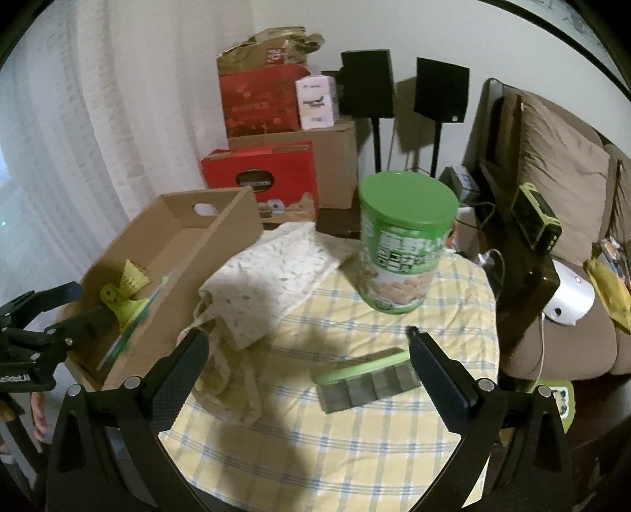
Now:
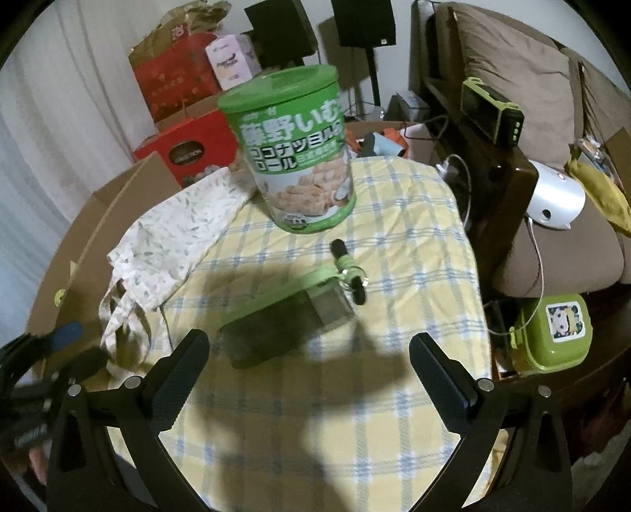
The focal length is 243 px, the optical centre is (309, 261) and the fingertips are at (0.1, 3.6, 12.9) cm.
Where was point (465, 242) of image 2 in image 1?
[495, 340]
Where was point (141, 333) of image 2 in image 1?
[224, 366]
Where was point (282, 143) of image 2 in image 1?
[409, 255]
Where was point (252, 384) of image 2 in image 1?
[336, 426]
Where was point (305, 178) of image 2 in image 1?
[409, 279]
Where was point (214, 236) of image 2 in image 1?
[305, 292]
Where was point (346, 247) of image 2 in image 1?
[419, 334]
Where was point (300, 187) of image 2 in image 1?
[403, 285]
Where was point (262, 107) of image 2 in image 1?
[411, 229]
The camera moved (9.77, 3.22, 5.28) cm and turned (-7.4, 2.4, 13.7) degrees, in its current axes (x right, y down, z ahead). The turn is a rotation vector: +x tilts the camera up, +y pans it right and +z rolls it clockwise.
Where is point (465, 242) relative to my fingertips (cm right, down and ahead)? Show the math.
Same point in image 1: (495, 340)
Lens distortion: too large to triangulate
Estimated depth ≈ 20.4 cm
Right of the camera ≈ 15.4 cm
Down from the camera ≈ -1.9 cm
From the fingertips = (right, down, depth) - fingertips = (15.4, -1.9, 20.4) - (0.1, 3.6, 12.9) = (15.3, -5.5, 7.5) cm
Would closing now pinch that exact spot? no
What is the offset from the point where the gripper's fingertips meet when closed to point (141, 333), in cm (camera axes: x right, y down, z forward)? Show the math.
Same point in image 1: (224, 366)
Lens distortion: too large to triangulate
Estimated depth ≈ 20.1 cm
Right of the camera ≈ -17.5 cm
Down from the camera ≈ 7.5 cm
From the fingertips = (right, down, depth) - fingertips = (-17.5, 7.5, 20.1) - (0.1, 3.6, 12.9) = (-17.6, 3.9, 7.2) cm
Would closing now pinch that exact spot? no
